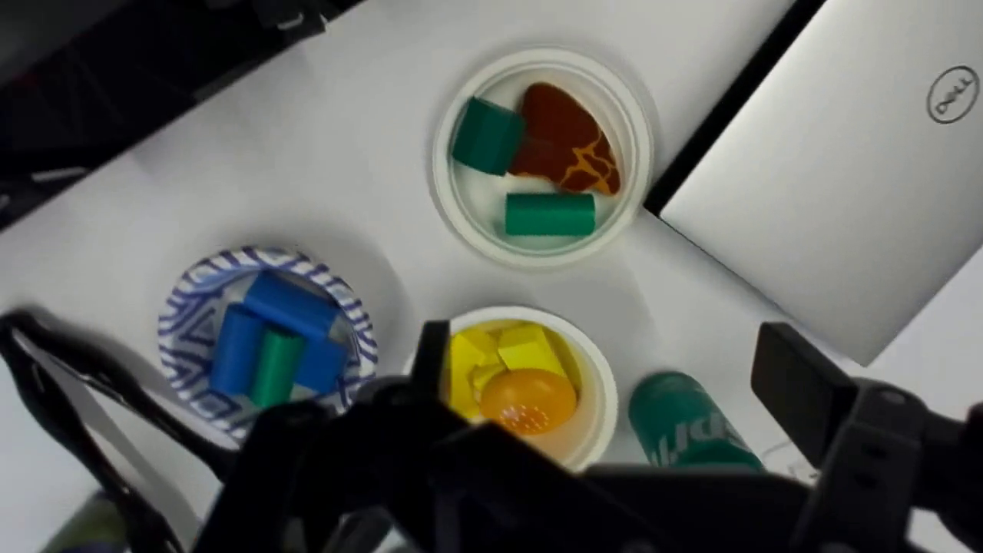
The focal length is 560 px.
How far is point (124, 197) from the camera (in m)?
0.394
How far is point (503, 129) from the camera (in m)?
0.368
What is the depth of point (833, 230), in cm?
39.2
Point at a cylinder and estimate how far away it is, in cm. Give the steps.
Pixel: (549, 214)
Endpoints: (504, 215), (595, 215)
Size in pixels = 595 - 504 = 91 px
Actual size ≈ 6.4 cm
Depth = focal length × actual size / size in pixels = 560 × 6.4 / 91 = 39.4 cm
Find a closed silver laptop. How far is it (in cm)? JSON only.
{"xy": [853, 169], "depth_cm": 37.8}
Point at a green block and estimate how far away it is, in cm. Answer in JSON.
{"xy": [276, 369], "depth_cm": 40.5}
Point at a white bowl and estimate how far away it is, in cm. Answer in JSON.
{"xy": [604, 383], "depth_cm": 39.3}
